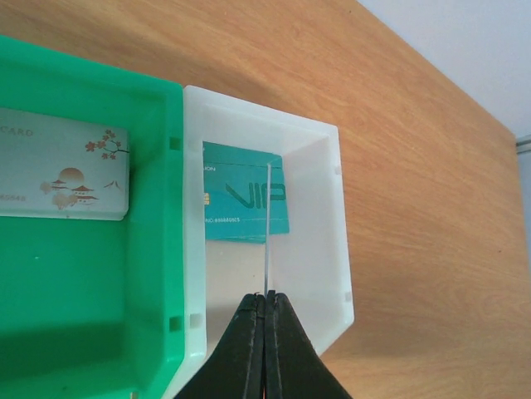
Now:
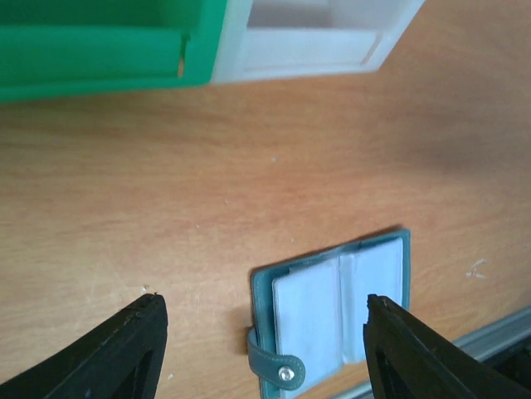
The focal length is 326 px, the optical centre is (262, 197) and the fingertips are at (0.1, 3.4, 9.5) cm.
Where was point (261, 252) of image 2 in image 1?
out of view
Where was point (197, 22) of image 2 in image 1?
[147, 386]
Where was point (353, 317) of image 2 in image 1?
out of view
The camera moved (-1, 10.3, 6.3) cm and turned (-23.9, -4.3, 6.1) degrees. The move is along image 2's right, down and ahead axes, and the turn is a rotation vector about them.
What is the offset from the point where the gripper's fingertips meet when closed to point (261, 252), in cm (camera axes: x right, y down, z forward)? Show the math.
Match in image 1: out of view, so can't triangulate
Depth ~ 22.4 cm
Right of the camera = (x - centre x) * depth / focal length = (261 - 262) * 22.4 / 326 = -0.1 cm
Down from the camera = (y - centre y) * depth / focal length = (252 - 197) * 22.4 / 326 = 3.8 cm
Offset = (right, down, depth) - fingertips = (-0.1, 3.8, 22.4) - (0.1, 3.4, 9.5) = (-0.2, 0.4, 12.9) cm
Between the fingers? no
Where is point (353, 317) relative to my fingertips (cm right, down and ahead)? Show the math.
Match in image 1: out of view, so can't triangulate
Depth ~ 26.2 cm
Right of the camera = (x - centre x) * depth / focal length = (353 - 262) * 26.2 / 326 = 7.3 cm
Down from the camera = (y - centre y) * depth / focal length = (317 - 197) * 26.2 / 326 = 9.6 cm
Offset = (right, down, depth) - fingertips = (7.3, 9.6, 26.2) - (0.1, 3.4, 9.5) = (7.2, 6.2, 16.7) cm
Between the fingers? no
